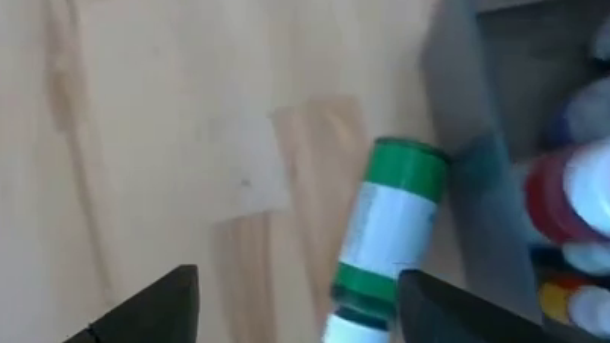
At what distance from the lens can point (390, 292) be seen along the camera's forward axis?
0.676 ft

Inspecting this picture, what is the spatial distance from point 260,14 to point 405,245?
13.7cm

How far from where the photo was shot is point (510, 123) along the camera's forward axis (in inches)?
9.85

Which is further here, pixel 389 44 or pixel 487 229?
pixel 389 44

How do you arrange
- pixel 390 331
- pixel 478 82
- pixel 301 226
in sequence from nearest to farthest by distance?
pixel 478 82
pixel 390 331
pixel 301 226

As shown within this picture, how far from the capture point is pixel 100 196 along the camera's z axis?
241mm

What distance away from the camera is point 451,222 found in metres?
0.241

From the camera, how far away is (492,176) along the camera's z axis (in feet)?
0.567

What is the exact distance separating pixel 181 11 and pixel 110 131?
7.2 centimetres

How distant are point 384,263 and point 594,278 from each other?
0.090 m

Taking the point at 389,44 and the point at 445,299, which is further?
the point at 389,44

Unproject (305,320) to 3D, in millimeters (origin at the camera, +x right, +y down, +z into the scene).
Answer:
(0, 72, 235)

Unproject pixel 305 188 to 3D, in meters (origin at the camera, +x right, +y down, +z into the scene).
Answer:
(0.000, 0.009, 0.244)

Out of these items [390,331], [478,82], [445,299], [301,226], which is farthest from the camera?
[301,226]

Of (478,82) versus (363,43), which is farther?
(363,43)

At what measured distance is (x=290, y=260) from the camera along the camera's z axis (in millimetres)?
239

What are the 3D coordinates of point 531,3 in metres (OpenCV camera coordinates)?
(0.111, -0.082, 0.259)

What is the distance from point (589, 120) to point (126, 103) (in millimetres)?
208

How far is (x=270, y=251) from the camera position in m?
0.239

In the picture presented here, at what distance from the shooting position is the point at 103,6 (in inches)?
10.02

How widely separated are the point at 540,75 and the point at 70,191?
24.1 centimetres

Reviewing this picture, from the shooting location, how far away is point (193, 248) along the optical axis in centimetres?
23.8

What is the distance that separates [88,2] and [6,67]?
0.183ft
